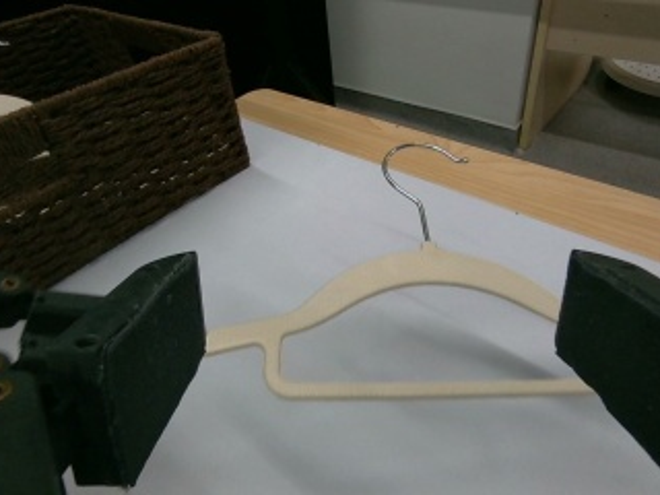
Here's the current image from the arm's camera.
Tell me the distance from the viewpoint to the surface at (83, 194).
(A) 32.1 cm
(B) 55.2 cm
(A) 32.1 cm
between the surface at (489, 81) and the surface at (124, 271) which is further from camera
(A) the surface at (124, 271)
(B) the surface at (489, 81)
(B) the surface at (489, 81)
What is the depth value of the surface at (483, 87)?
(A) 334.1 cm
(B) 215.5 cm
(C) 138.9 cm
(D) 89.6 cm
(C) 138.9 cm
